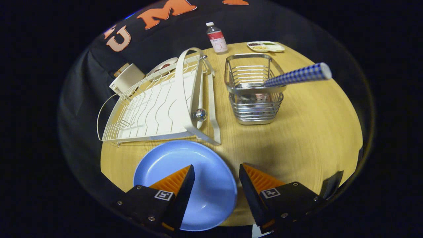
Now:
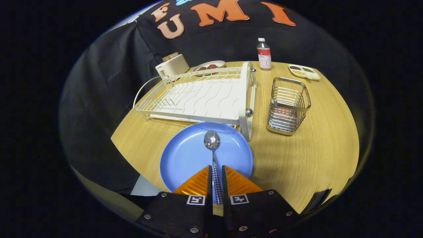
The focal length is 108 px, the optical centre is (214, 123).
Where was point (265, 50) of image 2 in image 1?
[216, 33]
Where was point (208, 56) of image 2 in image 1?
[160, 57]
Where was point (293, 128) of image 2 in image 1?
[271, 114]
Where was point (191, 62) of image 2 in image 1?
[145, 68]
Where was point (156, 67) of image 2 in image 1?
[110, 86]
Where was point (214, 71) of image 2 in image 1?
[163, 71]
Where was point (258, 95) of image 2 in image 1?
[218, 83]
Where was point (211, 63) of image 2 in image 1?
[165, 63]
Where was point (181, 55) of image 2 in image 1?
[132, 65]
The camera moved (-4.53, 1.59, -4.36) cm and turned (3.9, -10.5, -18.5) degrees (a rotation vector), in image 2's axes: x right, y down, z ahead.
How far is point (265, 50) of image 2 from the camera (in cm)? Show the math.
Same point in image 1: (216, 33)
Lens distortion: too large to triangulate
Estimated depth ≈ 30.4 cm
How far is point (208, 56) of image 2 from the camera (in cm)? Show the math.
Same point in image 1: (160, 57)
Lens distortion: too large to triangulate
Estimated depth ≈ 64.6 cm
